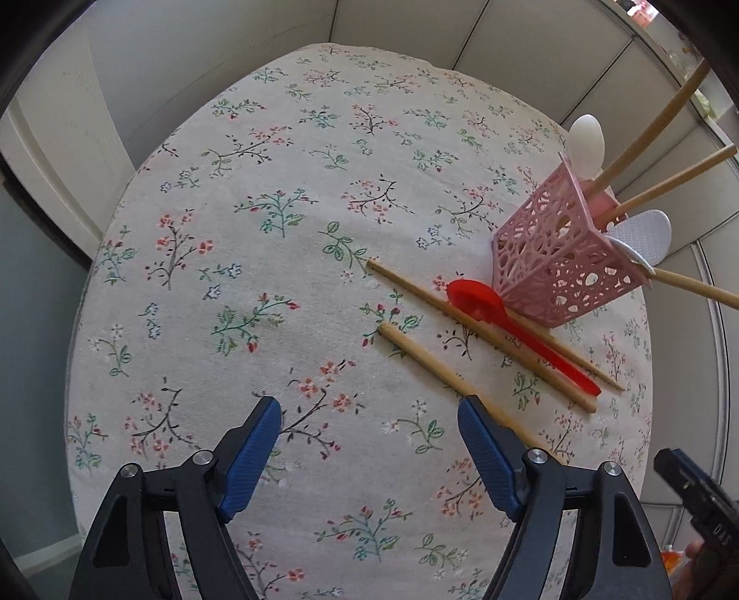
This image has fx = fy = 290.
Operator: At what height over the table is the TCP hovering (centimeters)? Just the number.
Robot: 3.2
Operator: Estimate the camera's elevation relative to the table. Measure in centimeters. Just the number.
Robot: 16.4
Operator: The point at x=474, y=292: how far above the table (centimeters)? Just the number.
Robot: 1.9
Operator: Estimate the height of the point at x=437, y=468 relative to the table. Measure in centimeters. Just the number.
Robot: 0.0
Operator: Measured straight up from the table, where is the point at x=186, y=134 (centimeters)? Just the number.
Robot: 1.5
